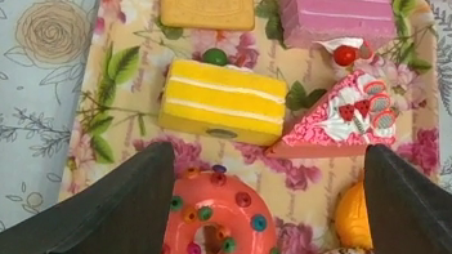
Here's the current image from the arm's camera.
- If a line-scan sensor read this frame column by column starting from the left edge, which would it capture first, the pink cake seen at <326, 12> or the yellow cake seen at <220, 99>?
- The yellow cake
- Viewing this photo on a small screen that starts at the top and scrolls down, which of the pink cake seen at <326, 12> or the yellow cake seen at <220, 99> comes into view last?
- The yellow cake
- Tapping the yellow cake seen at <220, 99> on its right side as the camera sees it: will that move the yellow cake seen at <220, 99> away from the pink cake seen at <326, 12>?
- Yes
